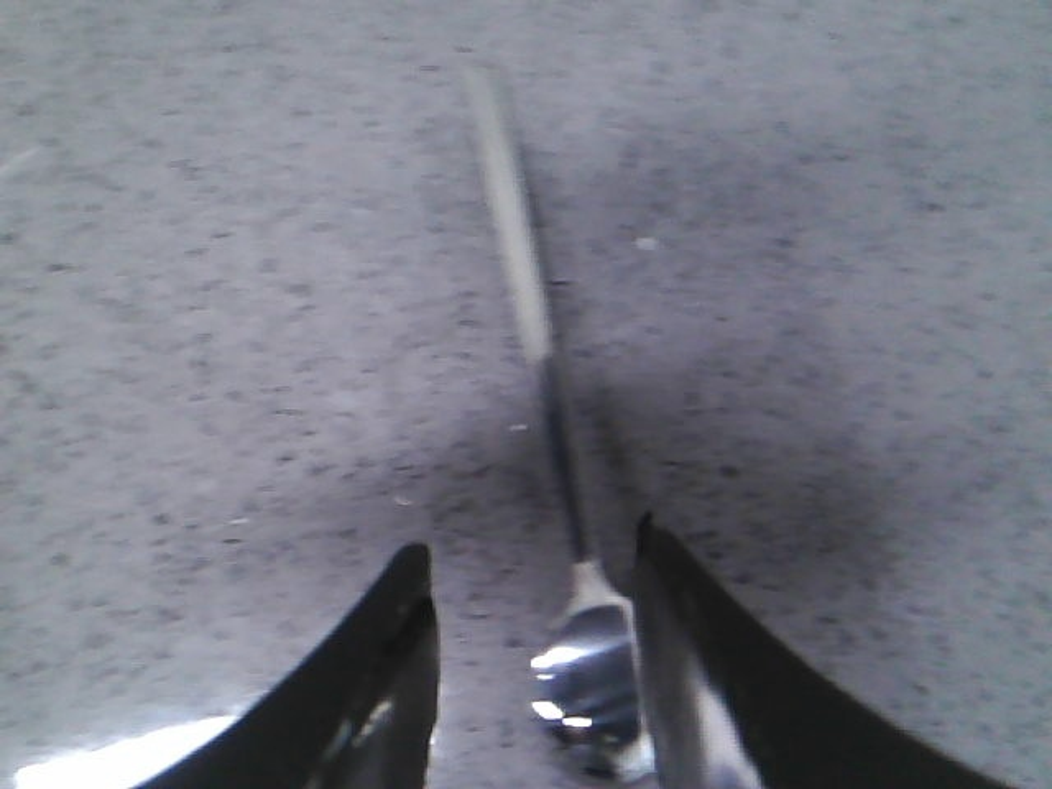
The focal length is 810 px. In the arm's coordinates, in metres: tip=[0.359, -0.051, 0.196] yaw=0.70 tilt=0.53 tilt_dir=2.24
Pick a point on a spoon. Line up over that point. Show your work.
Spoon: pixel (585, 674)
Going straight down, the gripper lands at: (532, 563)
Error right in the image ≈ 0.012 m
Error up in the image ≈ -0.026 m
Image right, in the arm's axes = (cos(yaw), sin(yaw)) = (cos(0.70), sin(0.70)) = (0.765, 0.644)
Image up, in the arm's axes = (-sin(yaw), cos(yaw)) = (-0.644, 0.765)
Move = error right * image right + error up * image up = 0.012 * (0.765, 0.644) + (-0.026) * (-0.644, 0.765) = (0.026, -0.012) m
Goal = tip + move = (0.359, -0.051) + (0.026, -0.012) = (0.385, -0.063) m
Distance to move = sqrt(0.026^2 + (-0.012)^2) = 0.029 m
Lined up before moving (within 0.02 m)? 0.029 >= 0.02, so no
